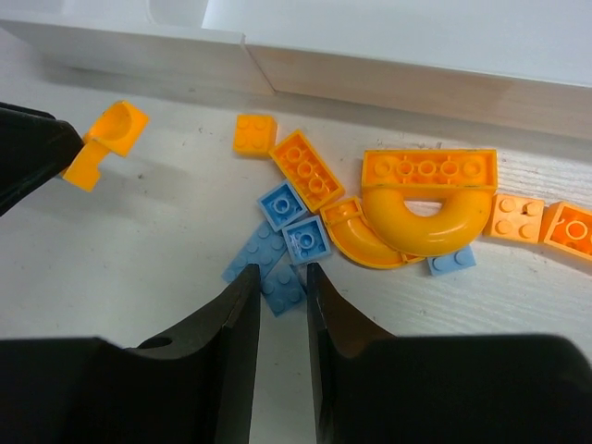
<question>Okay, the light blue flat plate at pixel 282,287 versus pixel 43,133: which one's closer to the camera?</question>
<answer>pixel 43,133</answer>
<question>I want to know how far pixel 509,302 is from the camera. Report lengths in m.</question>
<answer>0.136</answer>
<question>does pixel 359,143 sit closer to the lens than pixel 92,201 does</question>
<answer>Yes.</answer>
<question>what is distance of the arch at pixel 427,208 to the camera
Report lengths in m.</question>
<answer>0.144</answer>
<question>How far back from the lens is pixel 166,344, in m?</question>
<answer>0.071</answer>
<question>Checking: how far is pixel 462,167 from my camera right now, in m?</question>
<answer>0.135</answer>
<question>Depth reading at pixel 550,197, in m?</question>
<answer>0.136</answer>
<question>Give me the direct distance from the arch at pixel 427,208 to the light blue flat plate at pixel 282,287. Report lengths in m.</question>
<answer>0.067</answer>
